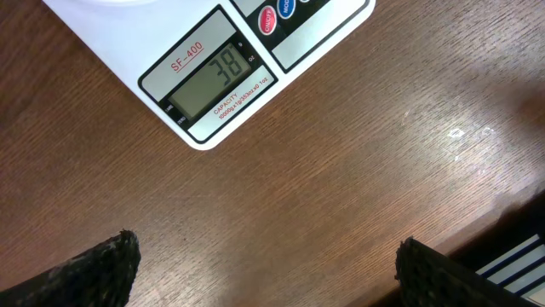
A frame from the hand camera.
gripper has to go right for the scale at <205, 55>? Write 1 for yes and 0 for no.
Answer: 0
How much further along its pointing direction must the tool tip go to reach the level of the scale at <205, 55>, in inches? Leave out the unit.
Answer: 4.1
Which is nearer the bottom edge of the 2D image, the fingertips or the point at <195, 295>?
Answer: the point at <195, 295>
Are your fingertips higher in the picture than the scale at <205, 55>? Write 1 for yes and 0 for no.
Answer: 0
